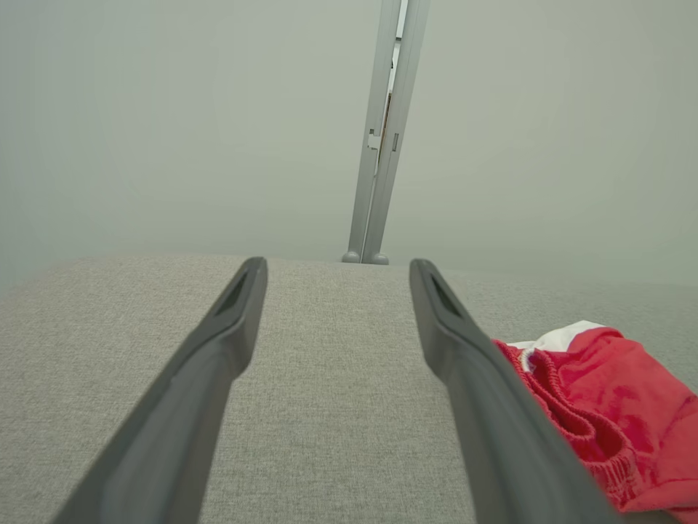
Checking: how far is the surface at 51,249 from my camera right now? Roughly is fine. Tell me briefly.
69 cm, roughly.

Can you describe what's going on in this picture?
Two grey gripper fingers reach over a speckled grey surface with a crumpled red and white piece of fabric on the right and a metal post against a pale background.

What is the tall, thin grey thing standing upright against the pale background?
A metal post or rail

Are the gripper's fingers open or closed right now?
The gripper is open, with a clear gap between its fingers.

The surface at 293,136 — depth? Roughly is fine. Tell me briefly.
66 cm or so.

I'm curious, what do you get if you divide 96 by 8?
Dividing 96 by 8 gives 12.

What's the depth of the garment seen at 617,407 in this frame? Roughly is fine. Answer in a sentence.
Its depth is about 25 cm.

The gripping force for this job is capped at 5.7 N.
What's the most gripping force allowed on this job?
The gripping force may not go above 5.7 N.

